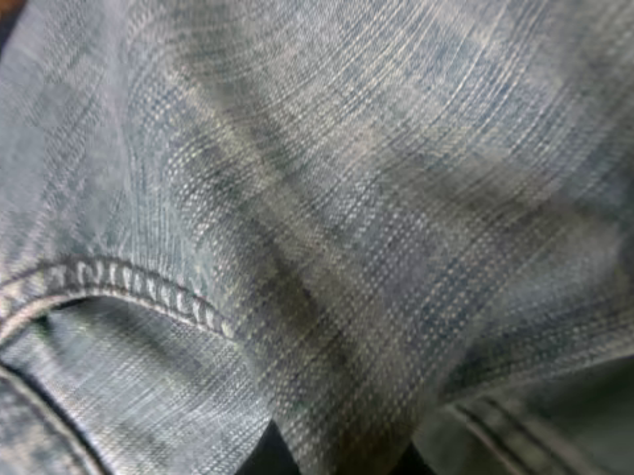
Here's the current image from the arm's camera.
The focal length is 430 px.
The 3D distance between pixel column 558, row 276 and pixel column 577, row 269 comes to 0.005 m.
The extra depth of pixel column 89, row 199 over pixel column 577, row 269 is 0.044 m.
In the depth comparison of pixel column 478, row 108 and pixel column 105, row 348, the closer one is pixel column 478, row 108.
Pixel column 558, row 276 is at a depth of 0.092 m.
